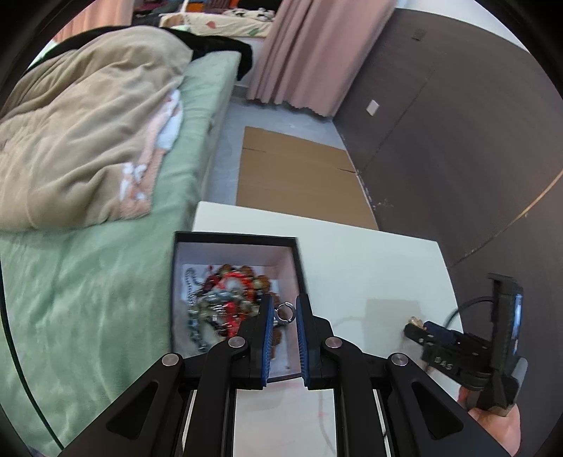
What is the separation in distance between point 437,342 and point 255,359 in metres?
0.214

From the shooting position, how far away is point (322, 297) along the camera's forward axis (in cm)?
23.5

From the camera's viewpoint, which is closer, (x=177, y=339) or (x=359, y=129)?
(x=177, y=339)

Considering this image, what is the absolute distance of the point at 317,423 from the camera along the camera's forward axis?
159mm

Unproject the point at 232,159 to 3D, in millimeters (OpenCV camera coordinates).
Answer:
(-240, -402, 952)

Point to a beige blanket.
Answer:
(81, 140)

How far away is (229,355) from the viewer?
0.067 metres

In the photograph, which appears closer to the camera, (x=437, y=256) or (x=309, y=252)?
(x=309, y=252)

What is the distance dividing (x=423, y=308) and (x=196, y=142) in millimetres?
463

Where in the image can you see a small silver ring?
(285,313)

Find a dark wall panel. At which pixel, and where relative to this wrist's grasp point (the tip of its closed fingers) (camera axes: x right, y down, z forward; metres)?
(440, 148), offset (0.637, -0.425, 0.512)

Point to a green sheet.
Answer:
(88, 281)

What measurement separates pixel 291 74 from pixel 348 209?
3.303ft

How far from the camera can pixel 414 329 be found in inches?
8.72

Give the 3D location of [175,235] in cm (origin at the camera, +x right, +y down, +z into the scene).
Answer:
(-8.3, -0.7, 15.3)

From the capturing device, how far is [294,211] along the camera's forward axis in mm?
900

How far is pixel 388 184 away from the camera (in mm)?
956

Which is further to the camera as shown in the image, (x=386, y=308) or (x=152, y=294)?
(x=386, y=308)

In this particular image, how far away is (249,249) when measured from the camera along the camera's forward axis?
18.9 centimetres

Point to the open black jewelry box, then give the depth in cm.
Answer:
(297, 260), 18.3 cm

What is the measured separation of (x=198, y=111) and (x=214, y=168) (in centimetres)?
53.9

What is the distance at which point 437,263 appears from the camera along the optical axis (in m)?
0.336
